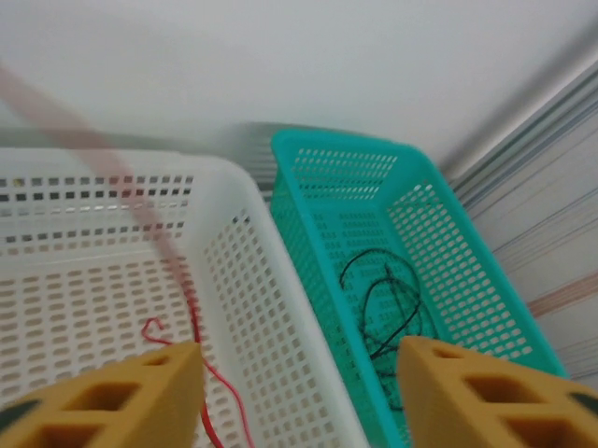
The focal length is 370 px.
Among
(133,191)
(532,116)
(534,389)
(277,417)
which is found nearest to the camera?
(534,389)

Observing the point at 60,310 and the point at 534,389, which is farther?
the point at 60,310

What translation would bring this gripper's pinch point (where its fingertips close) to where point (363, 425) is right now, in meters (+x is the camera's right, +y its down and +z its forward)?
(0.052, 0.125, 0.189)

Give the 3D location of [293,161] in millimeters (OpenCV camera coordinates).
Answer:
(-2, -72, 441)

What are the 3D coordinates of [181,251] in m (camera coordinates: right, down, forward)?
(-0.117, 0.031, 0.374)

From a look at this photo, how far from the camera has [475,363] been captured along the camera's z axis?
0.074 metres

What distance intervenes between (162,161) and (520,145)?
597 millimetres

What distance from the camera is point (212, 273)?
0.357 meters

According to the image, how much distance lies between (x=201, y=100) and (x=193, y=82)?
0.024 metres

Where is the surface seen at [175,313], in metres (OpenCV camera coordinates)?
(-0.112, 0.086, 0.339)

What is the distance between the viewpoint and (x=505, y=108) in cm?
63.4

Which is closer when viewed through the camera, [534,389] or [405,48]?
[534,389]

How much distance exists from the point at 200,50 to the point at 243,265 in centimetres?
20.1

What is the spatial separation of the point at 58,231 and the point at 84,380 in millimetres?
278

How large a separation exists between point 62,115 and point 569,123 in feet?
2.295

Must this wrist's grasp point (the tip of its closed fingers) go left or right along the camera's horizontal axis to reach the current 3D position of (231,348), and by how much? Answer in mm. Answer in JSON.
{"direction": "left", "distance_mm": 59}

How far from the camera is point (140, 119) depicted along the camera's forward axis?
14.78 inches

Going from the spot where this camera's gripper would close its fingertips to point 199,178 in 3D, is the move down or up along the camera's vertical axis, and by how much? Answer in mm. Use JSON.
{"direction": "up", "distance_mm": 74}

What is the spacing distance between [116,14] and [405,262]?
0.443m

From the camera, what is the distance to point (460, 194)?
28.55 inches

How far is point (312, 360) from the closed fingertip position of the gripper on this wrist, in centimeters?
19.0

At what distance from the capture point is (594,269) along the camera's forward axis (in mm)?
565

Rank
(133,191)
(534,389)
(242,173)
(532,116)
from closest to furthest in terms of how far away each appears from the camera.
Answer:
(534,389) < (133,191) < (242,173) < (532,116)

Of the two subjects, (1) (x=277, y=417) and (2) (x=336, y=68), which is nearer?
(1) (x=277, y=417)

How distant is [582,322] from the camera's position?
0.584 m

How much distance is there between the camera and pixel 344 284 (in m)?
0.452

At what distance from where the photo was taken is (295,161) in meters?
0.442
